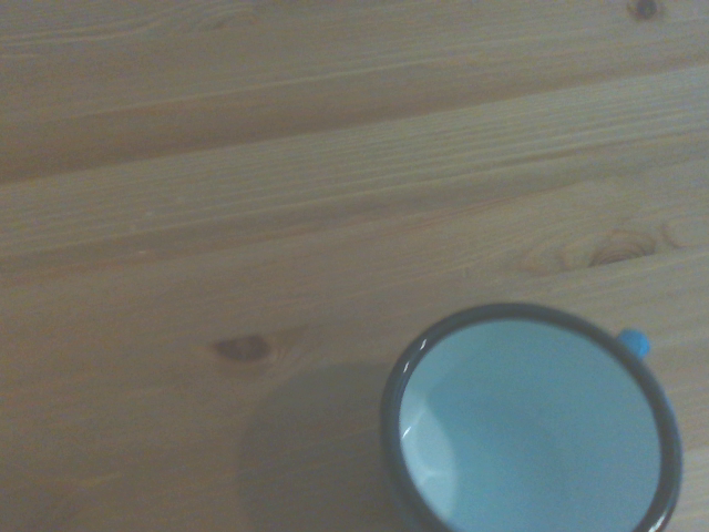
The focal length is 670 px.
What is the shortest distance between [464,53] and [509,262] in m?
0.130

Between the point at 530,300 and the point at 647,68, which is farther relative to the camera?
the point at 647,68

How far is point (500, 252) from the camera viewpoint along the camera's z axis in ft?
1.047

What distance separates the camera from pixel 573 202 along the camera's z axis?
333mm

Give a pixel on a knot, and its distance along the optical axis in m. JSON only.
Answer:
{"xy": [242, 348], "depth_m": 0.295}

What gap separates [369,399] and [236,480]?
64 mm

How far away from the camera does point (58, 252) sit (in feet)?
1.025

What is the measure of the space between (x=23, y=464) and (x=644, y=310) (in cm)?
27.3

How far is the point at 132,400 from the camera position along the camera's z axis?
28.5 cm

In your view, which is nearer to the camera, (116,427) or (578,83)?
(116,427)

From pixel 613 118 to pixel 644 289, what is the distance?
101mm

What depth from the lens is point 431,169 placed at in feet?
1.112

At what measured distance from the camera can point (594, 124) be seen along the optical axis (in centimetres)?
35.4

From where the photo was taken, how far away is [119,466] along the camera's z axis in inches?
10.77

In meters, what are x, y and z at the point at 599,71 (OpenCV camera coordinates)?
(0.136, -0.111, 0.370)

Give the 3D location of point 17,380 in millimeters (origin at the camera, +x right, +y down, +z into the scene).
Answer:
(-142, 45, 287)

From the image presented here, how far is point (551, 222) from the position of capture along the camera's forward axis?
327 millimetres
